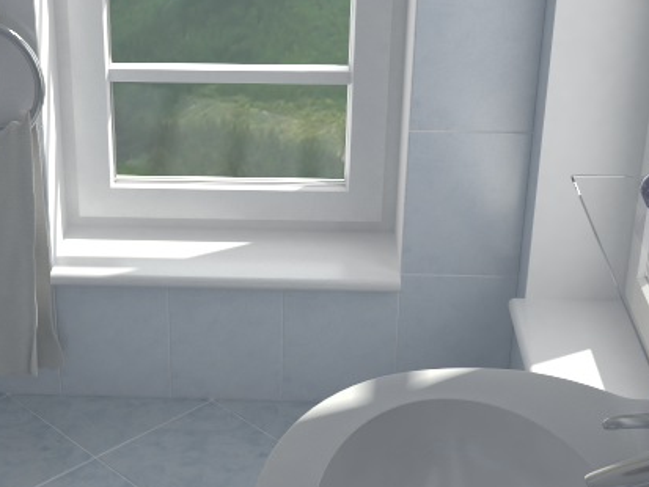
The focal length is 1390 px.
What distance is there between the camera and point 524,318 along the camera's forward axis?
2882mm

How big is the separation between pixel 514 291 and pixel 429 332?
21 cm

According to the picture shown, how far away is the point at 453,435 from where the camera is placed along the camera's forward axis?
1.70 metres

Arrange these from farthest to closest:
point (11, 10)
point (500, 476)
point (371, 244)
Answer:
1. point (371, 244)
2. point (11, 10)
3. point (500, 476)

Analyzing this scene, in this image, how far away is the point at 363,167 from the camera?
10.3 ft

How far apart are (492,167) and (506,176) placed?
4 cm

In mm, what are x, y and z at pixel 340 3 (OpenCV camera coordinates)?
(32, -510, 2974)

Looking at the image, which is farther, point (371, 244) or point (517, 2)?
point (371, 244)

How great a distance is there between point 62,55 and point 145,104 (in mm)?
212

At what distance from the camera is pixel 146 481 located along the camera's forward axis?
9.49 ft

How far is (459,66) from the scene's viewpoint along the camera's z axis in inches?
111

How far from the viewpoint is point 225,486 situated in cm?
289

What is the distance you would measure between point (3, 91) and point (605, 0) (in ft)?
3.96

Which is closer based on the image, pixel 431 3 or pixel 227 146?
pixel 431 3

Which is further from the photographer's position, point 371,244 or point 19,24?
point 371,244

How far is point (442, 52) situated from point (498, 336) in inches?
26.6

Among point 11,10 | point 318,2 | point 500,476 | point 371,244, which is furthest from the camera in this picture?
point 371,244

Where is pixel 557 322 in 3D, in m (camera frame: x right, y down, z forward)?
(0.47, 0.16, 2.87)

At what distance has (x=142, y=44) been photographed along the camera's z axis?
301 centimetres

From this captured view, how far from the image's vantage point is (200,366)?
3.14 metres

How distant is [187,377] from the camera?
3.15 metres

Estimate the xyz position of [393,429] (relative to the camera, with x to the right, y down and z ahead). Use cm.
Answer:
(8, 22, 167)

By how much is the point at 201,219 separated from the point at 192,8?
50cm
